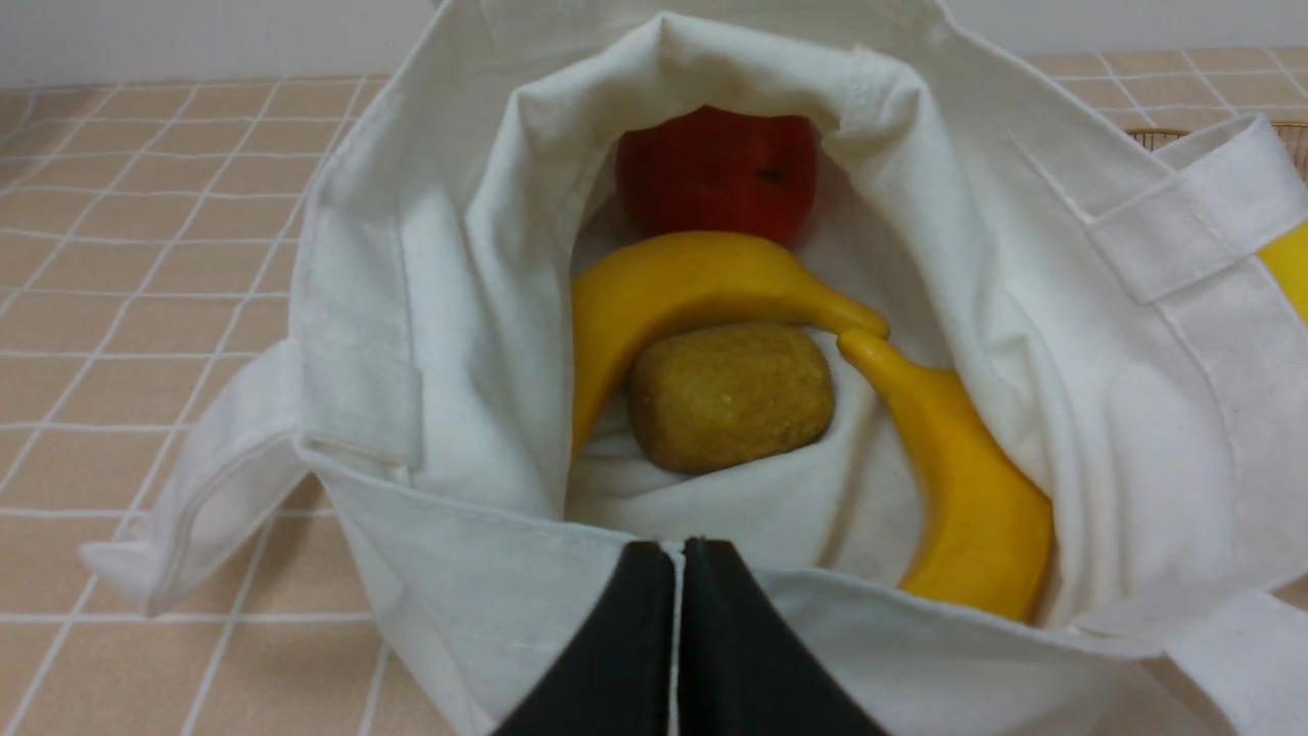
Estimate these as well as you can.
How far away from the viewer does the brown kiwi located at (731, 398) sit? (in cm) Tell me briefly. Roughly 29.1 centimetres.
need width of the brown kiwi located at (731, 398)
(in cm) Tell me briefly. Maybe 4.6 centimetres.
Okay, and how long is the brown kiwi located at (731, 398)? (in cm) Tell me briefly. 6.8 centimetres.
